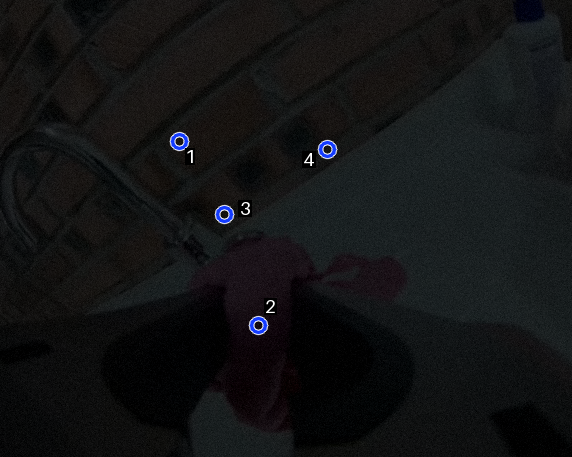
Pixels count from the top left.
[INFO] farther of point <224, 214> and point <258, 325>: point <224, 214>
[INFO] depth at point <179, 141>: 7.4 inches
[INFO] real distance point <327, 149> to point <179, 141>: 6.4 inches
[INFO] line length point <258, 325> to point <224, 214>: 6.9 inches
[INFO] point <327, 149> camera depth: 9.1 inches
